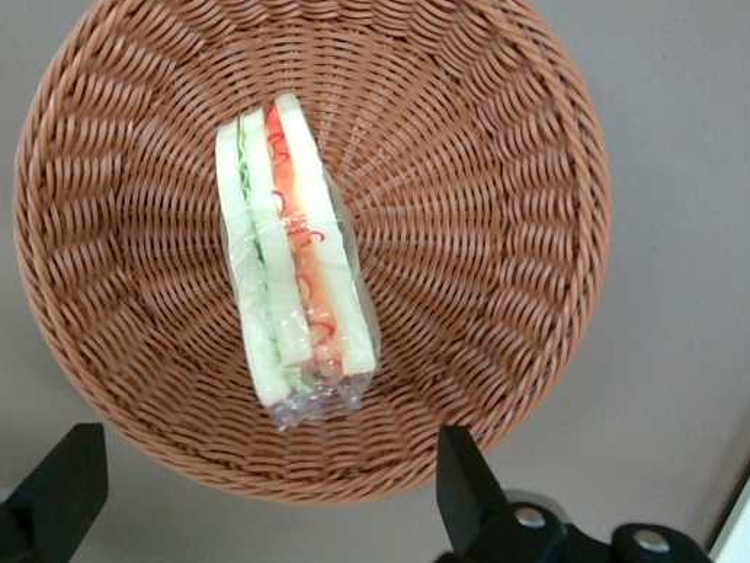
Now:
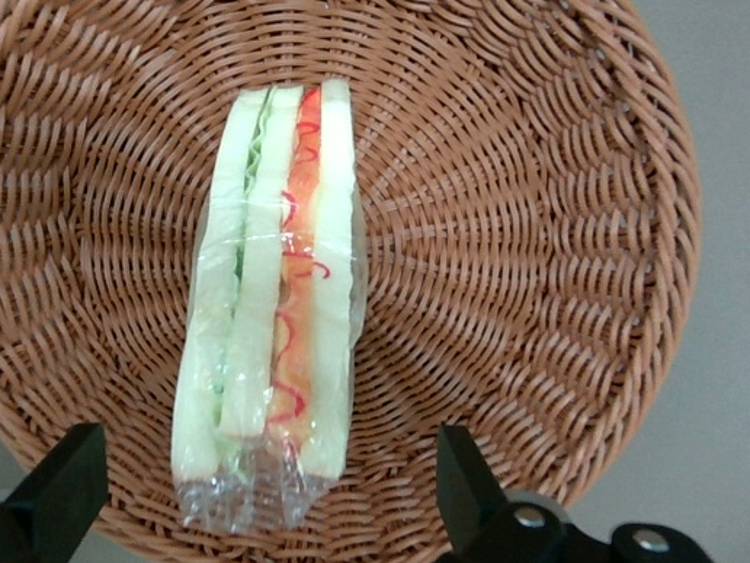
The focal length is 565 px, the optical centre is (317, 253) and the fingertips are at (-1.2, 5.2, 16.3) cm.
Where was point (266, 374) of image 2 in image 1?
[301, 316]
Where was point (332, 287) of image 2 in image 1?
[328, 245]
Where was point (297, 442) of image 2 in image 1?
[338, 355]
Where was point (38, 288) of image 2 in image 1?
[121, 328]
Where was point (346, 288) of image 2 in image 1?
[339, 243]
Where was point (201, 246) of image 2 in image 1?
[228, 250]
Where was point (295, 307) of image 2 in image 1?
[307, 266]
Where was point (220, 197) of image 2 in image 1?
[229, 210]
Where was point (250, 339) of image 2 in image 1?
[282, 297]
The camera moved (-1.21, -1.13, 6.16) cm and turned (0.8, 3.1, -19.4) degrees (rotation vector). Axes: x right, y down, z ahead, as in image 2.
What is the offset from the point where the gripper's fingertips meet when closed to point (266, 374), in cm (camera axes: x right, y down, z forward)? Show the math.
In image 1: (301, 316)
Lens distortion: small
Corrected for the turn = (301, 316) rotated by (-0.8, -3.1, 19.4) degrees = (249, 310)
Disparity in y = 310 - 374 = -64 px
Pixels from centre = 310 - 253 = 57 px
Depth = (focal length · move down - pixels from centre · move ahead) / disparity = (565 · (-1.13) - 57 · 6.16) / (-64) = (-638.45 - 351.12) / (-64) = -989.57 / (-64) = 15.5 cm
Right of the camera = (x - centre x) · depth / focal length = (266 - 317) · 15.5 / 565 = -1.4 cm
Down from the camera = (y - centre y) · depth / focal length = (374 - 253) · 15.5 / 565 = 3.3 cm
From the fingertips = (right, down, depth) - fingertips = (-1.4, 3.3, 15.5) - (-1.2, 5.2, 16.3) = (-0.2, -1.9, -0.8) cm
If I closed now, would that point be between the fingertips? no
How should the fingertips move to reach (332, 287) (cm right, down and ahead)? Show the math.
In image 1: (328, 245)
Lens distortion: small
Corrected for the turn = (328, 245) rotated by (-0.8, -3.1, 19.4) degrees = (299, 252)
Disparity in y = 252 - 287 = -35 px
Pixels from centre = 252 - 253 = -1 px
Depth = (focal length · move down - pixels from centre · move ahead) / disparity = (565 · (-1.13) - (-1) · 6.16) / (-35) = (-638.45 - (-6.16)) / (-35) = -632.29 / (-35) = 18.1 cm
Right of the camera = (x - centre x) · depth / focal length = (332 - 317) · 18.1 / 565 = 0.5 cm
Down from the camera = (y - centre y) · depth / focal length = (287 - 253) · 18.1 / 565 = 1.1 cm
From the fingertips = (right, down, depth) - fingertips = (0.5, 1.1, 18.1) - (-1.2, 5.2, 16.3) = (1.7, -4.1, 1.8) cm
If I closed now, would that point be between the fingertips? no
